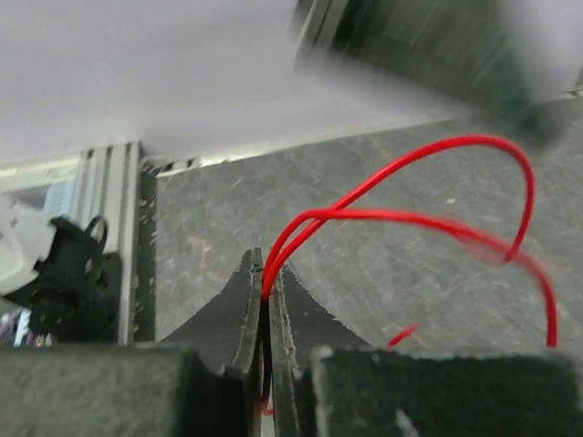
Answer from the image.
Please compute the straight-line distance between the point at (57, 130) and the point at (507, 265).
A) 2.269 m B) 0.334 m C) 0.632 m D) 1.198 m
C
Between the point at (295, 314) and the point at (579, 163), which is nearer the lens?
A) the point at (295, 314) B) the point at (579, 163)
A
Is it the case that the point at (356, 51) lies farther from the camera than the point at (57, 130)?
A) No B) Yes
A
